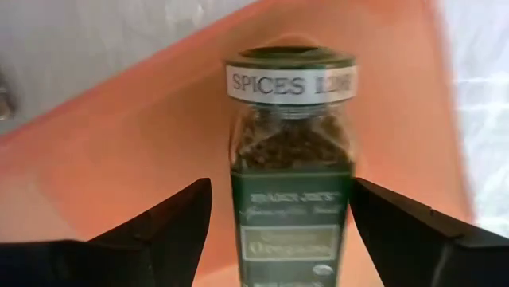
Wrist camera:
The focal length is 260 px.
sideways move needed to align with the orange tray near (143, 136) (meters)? 0.071 m to the left
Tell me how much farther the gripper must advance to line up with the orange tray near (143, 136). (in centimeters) About 3.3 cm
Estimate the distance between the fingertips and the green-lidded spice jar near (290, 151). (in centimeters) About 2.9 cm
